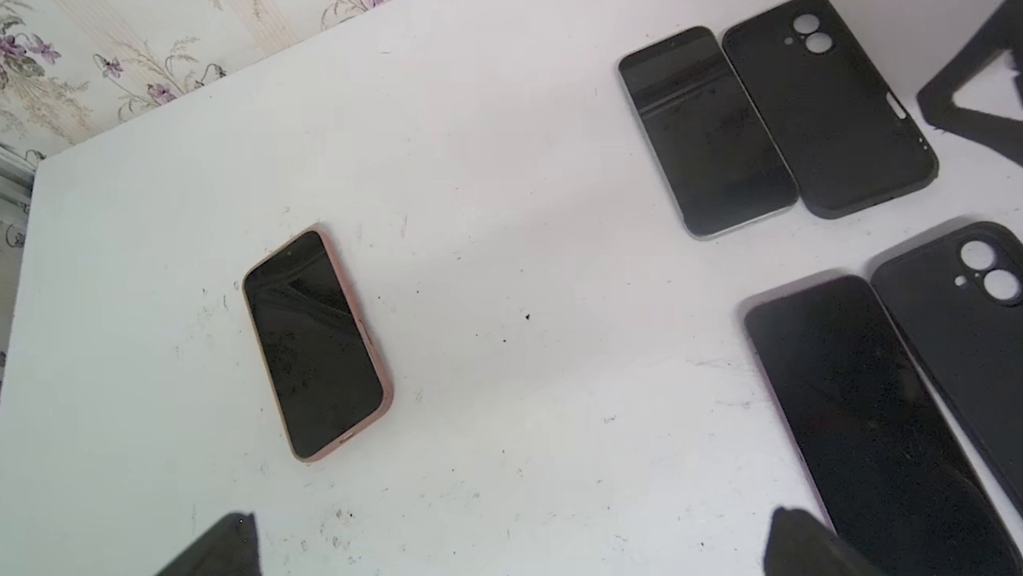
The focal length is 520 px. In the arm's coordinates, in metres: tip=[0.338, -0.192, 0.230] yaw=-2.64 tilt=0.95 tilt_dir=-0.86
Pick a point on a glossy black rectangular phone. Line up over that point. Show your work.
Glossy black rectangular phone: at (331, 383)
Spot straight below the gripper: (621, 524)
Offset right in the image ≈ -0.183 m
Offset up in the image ≈ 0.080 m
Image right, in the arm's axes = (cos(yaw), sin(yaw)) = (cos(-2.64), sin(-2.64)) = (-0.877, -0.481)
Image up, in the arm's axes = (-sin(yaw), cos(yaw)) = (0.481, -0.877)
Move = offset right * image right + offset up * image up = -0.183 * (-0.877, -0.481) + 0.080 * (0.481, -0.877) = (0.199, 0.018) m
Target = tip + move = (0.338, -0.192) + (0.199, 0.018) = (0.537, -0.174) m
Distance to move = sqrt(0.199^2 + 0.018^2) = 0.200 m
Lined up to begin with (within 0.02 m)? 0.200 >= 0.02, so no
